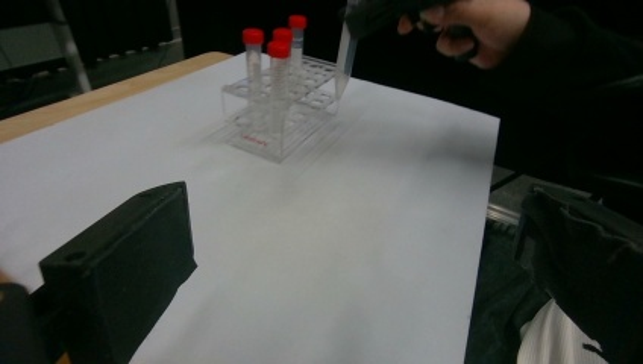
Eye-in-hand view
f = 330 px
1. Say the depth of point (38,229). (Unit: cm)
27.5 centimetres
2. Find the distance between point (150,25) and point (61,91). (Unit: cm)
86.0 centimetres
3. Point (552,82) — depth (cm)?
33.1 centimetres
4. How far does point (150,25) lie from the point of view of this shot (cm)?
229.2 centimetres
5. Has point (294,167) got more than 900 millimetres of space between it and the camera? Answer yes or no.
no
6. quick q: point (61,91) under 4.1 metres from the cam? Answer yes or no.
yes
